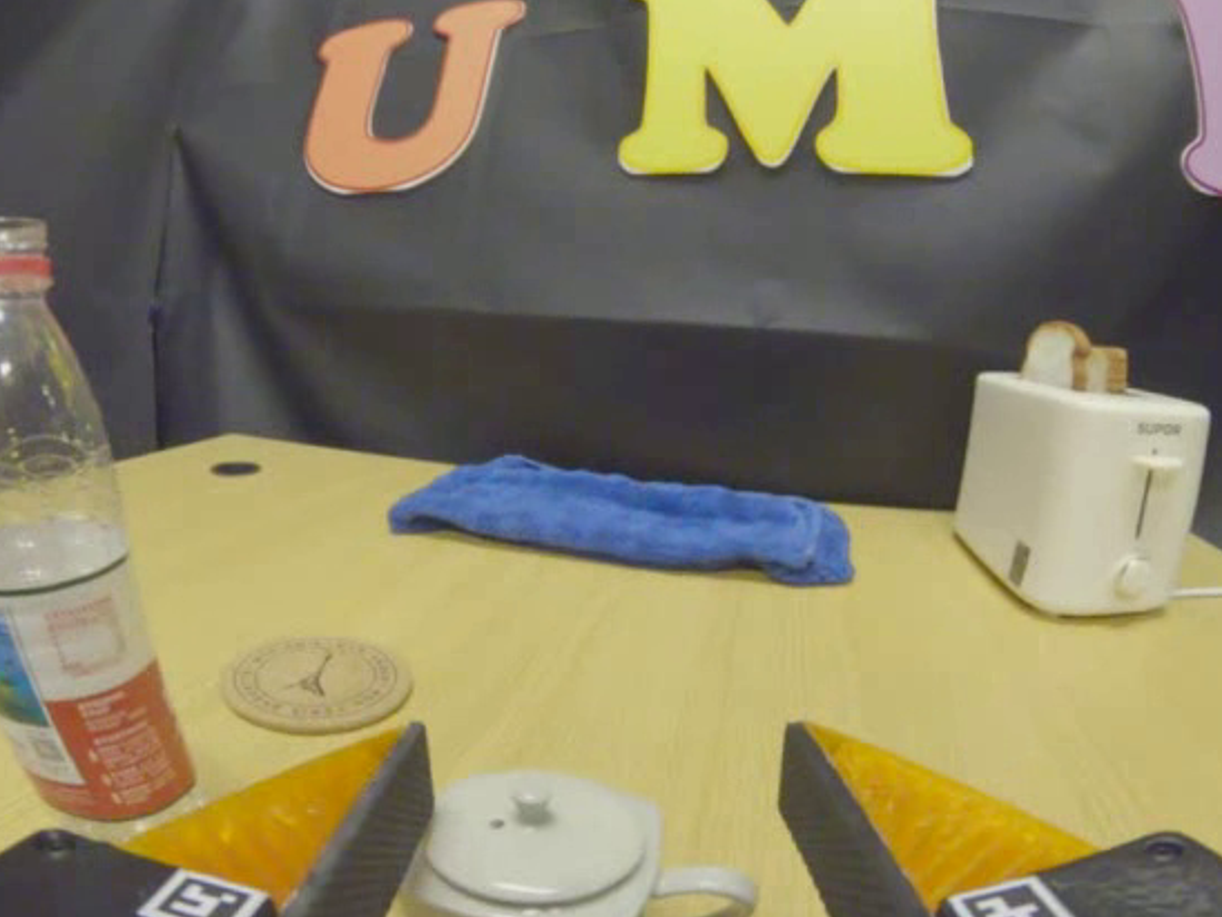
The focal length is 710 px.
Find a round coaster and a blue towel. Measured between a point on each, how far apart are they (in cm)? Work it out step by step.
Round coaster: at (308, 686), depth ≈ 28.8 cm
Blue towel: at (656, 523), depth ≈ 54.0 cm
Offset in the image plane ≈ 18.1 cm
Depth offset = 54.0 − 28.8 = 25.2 cm
Straight-line distance = √(offset in the image plane² + depth offset²) = √(18.1² + 25.2²) = 31.0 cm
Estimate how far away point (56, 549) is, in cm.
13.8
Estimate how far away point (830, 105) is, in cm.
60.3
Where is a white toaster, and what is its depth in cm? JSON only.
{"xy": [1082, 478], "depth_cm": 36.9}
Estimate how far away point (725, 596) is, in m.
0.447
